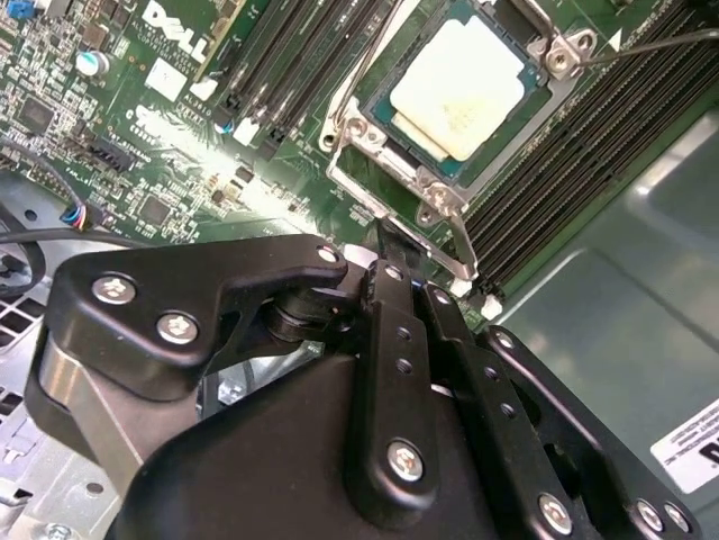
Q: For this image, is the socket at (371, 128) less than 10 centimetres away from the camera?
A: no
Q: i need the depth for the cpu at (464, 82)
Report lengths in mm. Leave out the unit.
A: 175
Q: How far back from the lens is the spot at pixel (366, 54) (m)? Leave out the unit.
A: 0.177
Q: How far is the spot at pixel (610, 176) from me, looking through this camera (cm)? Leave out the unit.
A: 19.9
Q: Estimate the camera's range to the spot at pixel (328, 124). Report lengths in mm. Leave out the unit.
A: 188
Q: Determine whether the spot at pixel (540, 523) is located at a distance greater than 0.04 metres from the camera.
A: yes
